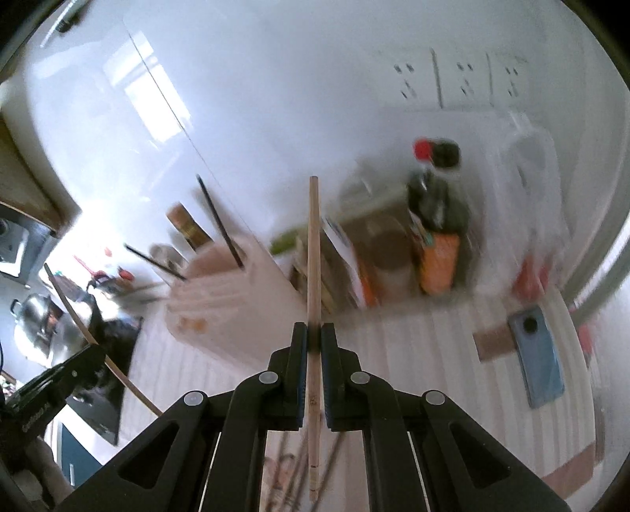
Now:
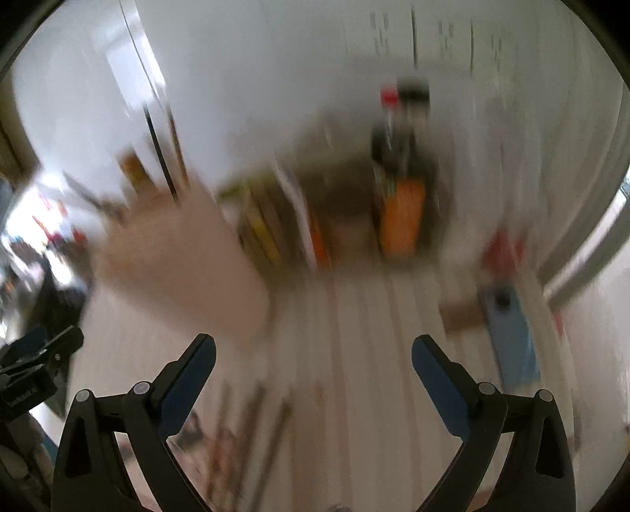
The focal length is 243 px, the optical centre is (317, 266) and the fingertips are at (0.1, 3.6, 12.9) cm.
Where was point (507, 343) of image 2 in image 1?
[534, 363]
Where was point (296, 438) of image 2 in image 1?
[349, 457]
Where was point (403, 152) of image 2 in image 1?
[438, 206]
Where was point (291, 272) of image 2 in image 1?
[343, 315]
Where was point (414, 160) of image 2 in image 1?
[448, 214]
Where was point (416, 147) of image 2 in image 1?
[450, 201]
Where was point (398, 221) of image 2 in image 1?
[436, 265]
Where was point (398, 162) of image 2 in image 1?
[434, 214]
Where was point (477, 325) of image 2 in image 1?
[508, 349]
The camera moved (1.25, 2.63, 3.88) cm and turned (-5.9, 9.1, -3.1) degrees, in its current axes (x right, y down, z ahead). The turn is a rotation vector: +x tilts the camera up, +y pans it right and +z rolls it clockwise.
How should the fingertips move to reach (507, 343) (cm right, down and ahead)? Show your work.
In image 1: (534, 363)
Lens distortion: too large to triangulate
Estimated depth ~ 19.5 cm
Right of the camera ~ 20.9 cm
Down from the camera ~ 8.5 cm
Offset = (right, down, depth) - fingertips = (20.9, 8.5, 19.5) - (0.1, 3.6, 12.9) = (20.8, 4.9, 6.6) cm
If I closed now, would that point be between the fingertips? no
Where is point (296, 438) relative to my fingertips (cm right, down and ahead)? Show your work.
In image 1: (349, 457)
Lens distortion: too large to triangulate
Estimated depth ~ 19.4 cm
Right of the camera ~ -2.1 cm
Down from the camera ~ 17.0 cm
Offset = (right, down, depth) - fingertips = (-2.1, 17.0, 19.4) - (0.1, 3.6, 12.9) = (-2.2, 13.4, 6.5) cm
If I closed now, would that point be between the fingertips? no
